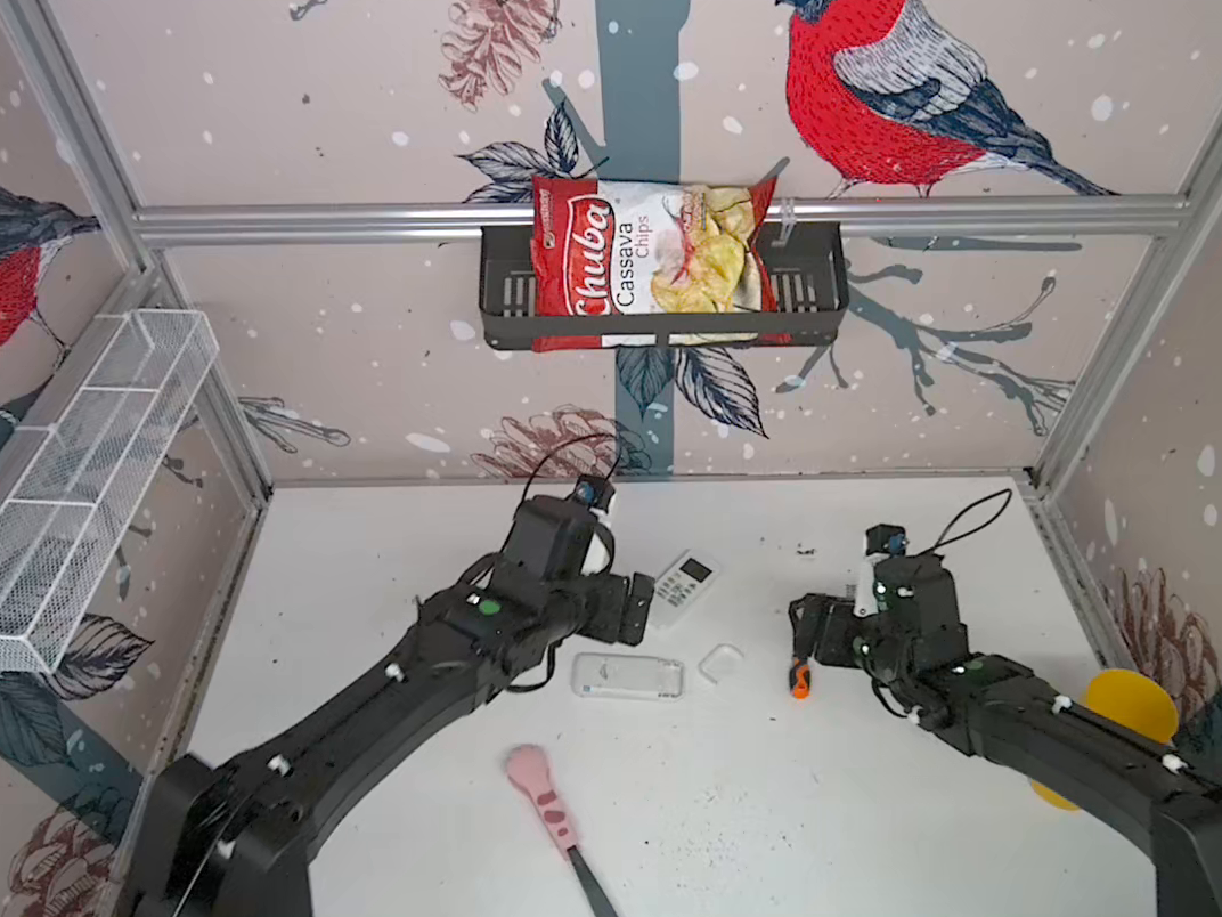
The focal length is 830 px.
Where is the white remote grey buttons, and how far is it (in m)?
(595, 675), 1.006 m
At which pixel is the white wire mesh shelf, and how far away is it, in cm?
(66, 484), 80.3 cm
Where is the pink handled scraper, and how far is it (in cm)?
(528, 764), 93.0 cm
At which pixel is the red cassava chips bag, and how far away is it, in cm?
(613, 261), 88.7 cm
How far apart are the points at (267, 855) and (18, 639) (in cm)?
36.1
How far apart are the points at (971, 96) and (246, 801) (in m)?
0.95
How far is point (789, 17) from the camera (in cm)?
83.3
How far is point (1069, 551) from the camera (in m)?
1.20
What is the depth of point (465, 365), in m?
1.13
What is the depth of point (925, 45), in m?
0.85
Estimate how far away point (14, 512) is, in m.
0.73
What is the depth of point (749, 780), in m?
0.94
